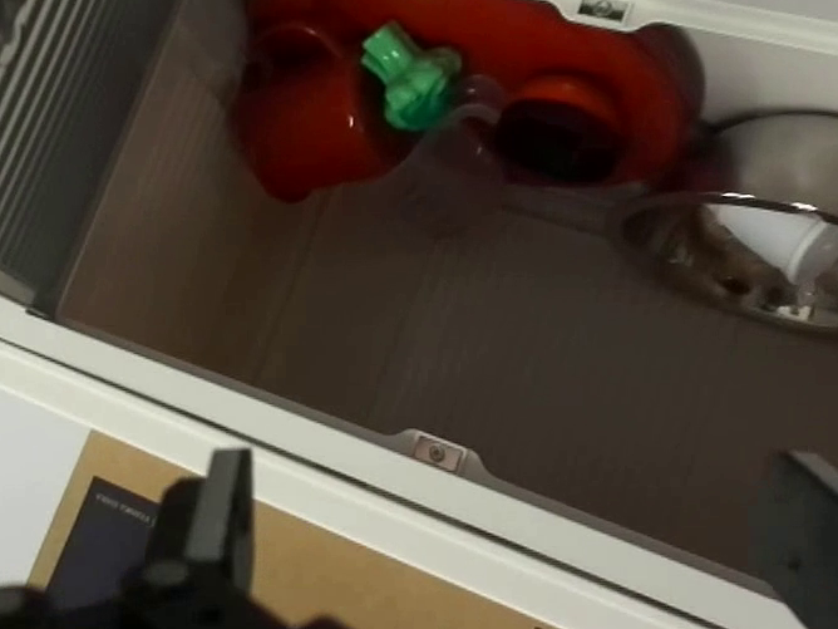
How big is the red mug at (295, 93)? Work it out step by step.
True size ~ 10.0 cm
Edges: (261, 34), (347, 183)
Size in pixels = sqrt((347 - 261)**2 + (183 - 34)**2) = 172 px
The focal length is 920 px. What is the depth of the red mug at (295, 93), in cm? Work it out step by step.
Depth = focal length * true size / size in pixels = 920 * 10.0 / 172 = 53.5 cm
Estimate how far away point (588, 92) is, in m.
0.484
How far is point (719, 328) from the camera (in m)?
0.590
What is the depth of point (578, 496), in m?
0.600
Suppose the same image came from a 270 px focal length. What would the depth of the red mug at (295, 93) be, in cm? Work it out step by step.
Depth = focal length * true size / size in pixels = 270 * 10.0 / 172 = 15.7 cm
